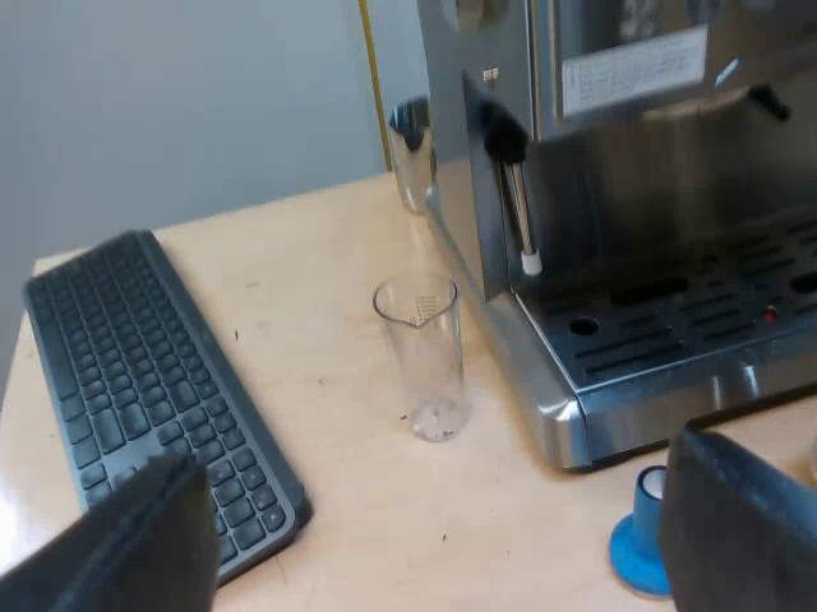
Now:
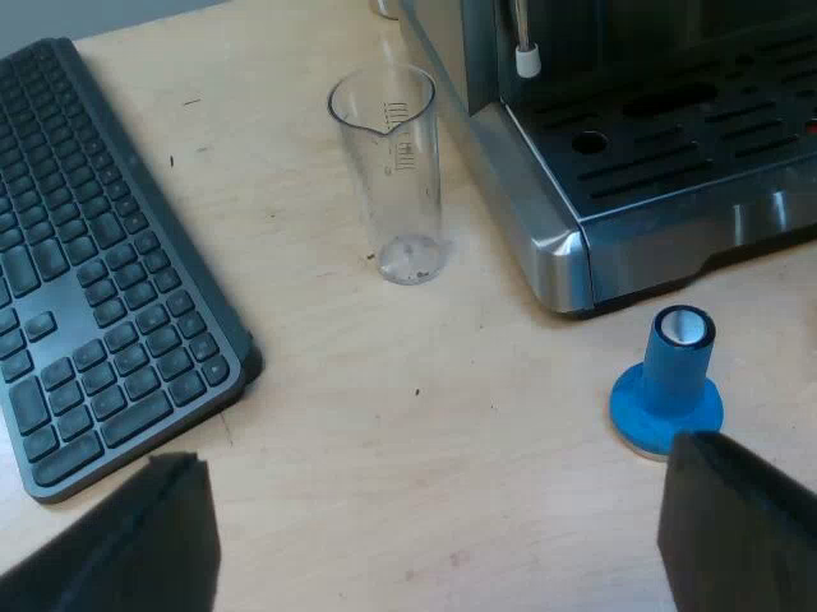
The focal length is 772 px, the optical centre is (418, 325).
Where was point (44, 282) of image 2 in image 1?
[128, 440]
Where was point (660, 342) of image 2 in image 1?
[643, 497]
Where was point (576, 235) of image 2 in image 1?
[574, 403]
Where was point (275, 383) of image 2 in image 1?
[322, 528]
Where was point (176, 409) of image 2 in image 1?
[240, 552]
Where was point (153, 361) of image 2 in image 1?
[221, 510]
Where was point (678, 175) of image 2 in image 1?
[657, 354]
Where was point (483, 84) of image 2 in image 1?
[496, 277]
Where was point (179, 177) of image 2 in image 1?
[243, 349]
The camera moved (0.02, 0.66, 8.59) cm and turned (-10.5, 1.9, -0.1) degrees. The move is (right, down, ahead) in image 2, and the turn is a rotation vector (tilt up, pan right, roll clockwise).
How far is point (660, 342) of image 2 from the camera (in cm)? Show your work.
In image 1: (643, 497)
Lens distortion: small
Without the rotation = (643, 497) rotated by (10.5, -1.9, 0.1) degrees = (610, 352)
Disparity in x = 610 − 660 = -50 px
Pixels from centre = 610 − 418 = 192 px
Depth = (focal length × move right − pixels from centre × move ahead) ÷ disparity = (772 × 0.02 − 192 × 8.59) ÷ (-50) = (15.44 − 1649.28) ÷ (-50) = -1633.84 ÷ (-50) = 32.7 cm
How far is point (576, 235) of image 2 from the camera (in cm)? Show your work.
In image 1: (574, 403)
Lens distortion: small
Without the rotation = (574, 403) rotated by (10.5, -1.9, 0.1) degrees = (547, 261)
Disparity in x = 547 − 576 = -29 px
Pixels from centre = 547 − 418 = 129 px
Depth = (focal length × move right − pixels from centre × move ahead) ÷ disparity = (772 × 0.02 − 129 × 8.59) ÷ (-29) = (15.44 − 1108.11) ÷ (-29) = -1092.67 ÷ (-29) = 37.7 cm
